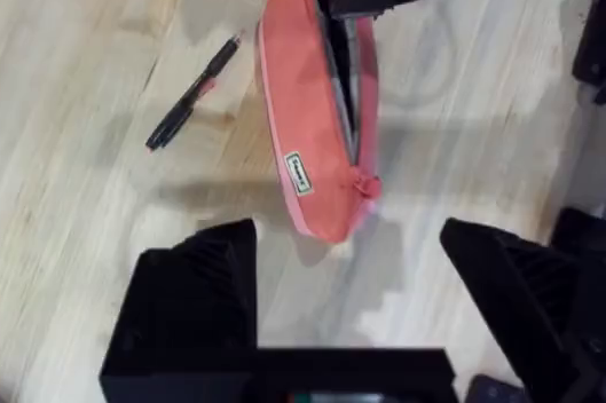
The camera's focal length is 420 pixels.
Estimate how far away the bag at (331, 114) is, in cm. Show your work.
Physical size ≈ 8.3 cm
Opposite edges: (269, 119), (376, 112)
Size in pixels = √((376 − 269)² + (119 − 112)²) = 107 px
Depth = focal length × physical size / size in pixels = 420 × 8.3 / 107 = 32.6 cm
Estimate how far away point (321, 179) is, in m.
0.316
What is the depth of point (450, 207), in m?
0.393
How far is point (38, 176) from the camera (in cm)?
38.7
